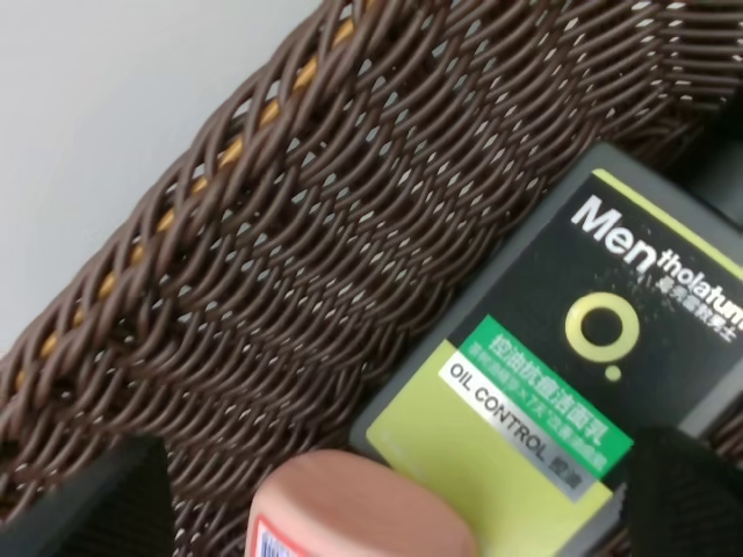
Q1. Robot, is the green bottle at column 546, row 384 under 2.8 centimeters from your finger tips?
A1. no

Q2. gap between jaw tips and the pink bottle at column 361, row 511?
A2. The gap between the jaw tips and the pink bottle at column 361, row 511 is about 3.4 centimeters.

